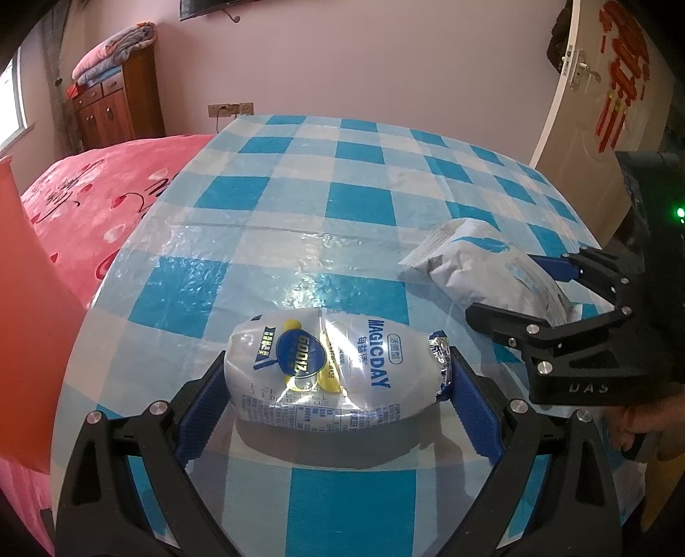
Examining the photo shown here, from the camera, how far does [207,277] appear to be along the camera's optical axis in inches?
5.93

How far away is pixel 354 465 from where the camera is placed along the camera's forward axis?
9.6 cm

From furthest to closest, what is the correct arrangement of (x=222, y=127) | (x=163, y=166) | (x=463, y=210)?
1. (x=222, y=127)
2. (x=163, y=166)
3. (x=463, y=210)

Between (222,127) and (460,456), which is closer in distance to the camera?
(460,456)

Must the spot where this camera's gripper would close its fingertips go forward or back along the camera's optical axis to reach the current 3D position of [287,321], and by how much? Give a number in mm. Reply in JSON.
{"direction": "back", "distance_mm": 20}

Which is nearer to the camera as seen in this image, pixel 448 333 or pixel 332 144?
pixel 448 333

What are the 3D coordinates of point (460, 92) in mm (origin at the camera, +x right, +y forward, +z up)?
(629, 991, 965)

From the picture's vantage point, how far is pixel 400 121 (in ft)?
3.967

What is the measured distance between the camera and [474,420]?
74 millimetres

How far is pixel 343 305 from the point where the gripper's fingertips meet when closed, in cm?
2.8

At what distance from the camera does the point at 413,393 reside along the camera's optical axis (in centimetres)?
9.0

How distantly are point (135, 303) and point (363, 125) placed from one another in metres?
0.383

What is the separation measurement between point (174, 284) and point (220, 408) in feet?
0.309

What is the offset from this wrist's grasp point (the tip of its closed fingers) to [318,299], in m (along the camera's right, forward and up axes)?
(-0.012, 0.020, 0.024)

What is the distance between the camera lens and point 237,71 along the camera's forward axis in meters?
1.098

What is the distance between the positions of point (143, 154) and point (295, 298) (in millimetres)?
722

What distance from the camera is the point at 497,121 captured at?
104.3cm

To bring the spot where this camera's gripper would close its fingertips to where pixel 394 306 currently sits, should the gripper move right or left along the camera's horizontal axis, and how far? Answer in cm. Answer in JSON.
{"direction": "right", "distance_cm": 3.3}

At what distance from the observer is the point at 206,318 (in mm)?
133

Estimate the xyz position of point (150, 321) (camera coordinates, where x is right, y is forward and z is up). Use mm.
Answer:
(-111, 126, -25)

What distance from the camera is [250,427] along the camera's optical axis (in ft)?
0.334

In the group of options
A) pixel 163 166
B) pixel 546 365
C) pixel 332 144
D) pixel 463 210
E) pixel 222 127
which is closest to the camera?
pixel 546 365

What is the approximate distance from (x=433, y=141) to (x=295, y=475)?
440mm

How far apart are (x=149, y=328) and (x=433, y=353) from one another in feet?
0.496

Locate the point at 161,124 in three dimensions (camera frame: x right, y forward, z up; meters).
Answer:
(-1.328, 1.377, 1.168)

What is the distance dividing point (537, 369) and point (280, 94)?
5.314 feet

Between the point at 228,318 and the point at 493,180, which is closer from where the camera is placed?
the point at 228,318
